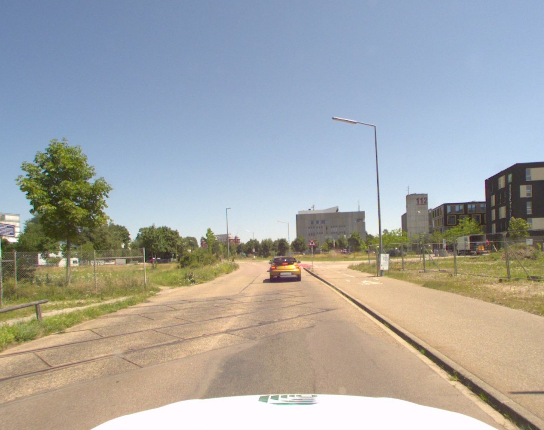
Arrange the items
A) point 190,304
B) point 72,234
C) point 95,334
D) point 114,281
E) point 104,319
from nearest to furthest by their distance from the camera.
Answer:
1. point 95,334
2. point 104,319
3. point 190,304
4. point 114,281
5. point 72,234

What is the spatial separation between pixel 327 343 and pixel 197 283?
16385mm

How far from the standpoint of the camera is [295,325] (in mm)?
7677

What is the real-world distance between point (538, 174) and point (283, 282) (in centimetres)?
6631

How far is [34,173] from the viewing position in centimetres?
1650

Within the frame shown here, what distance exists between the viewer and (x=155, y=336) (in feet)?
23.2

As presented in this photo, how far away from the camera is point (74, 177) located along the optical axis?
1795 cm

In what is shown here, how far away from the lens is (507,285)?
489 inches

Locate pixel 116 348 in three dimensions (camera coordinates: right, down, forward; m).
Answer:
(-2.72, 2.31, 6.20)

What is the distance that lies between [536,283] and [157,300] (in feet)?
45.5

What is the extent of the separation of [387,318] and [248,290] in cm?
946

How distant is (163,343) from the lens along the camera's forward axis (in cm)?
650

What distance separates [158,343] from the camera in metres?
6.58

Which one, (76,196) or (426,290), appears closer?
(426,290)

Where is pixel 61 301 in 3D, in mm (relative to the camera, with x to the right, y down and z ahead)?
(-8556, 3502, 14738)

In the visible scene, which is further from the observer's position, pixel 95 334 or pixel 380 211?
pixel 380 211

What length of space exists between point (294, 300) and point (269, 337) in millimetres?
5530

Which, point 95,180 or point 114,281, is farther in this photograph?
point 95,180

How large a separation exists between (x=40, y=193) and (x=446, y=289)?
16619 millimetres

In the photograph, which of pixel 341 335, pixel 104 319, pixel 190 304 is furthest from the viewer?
pixel 190 304

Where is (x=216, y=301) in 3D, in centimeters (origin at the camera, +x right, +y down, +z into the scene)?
(-193, 299, 1249)

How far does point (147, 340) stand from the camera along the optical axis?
21.9ft

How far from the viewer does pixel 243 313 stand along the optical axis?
966 centimetres
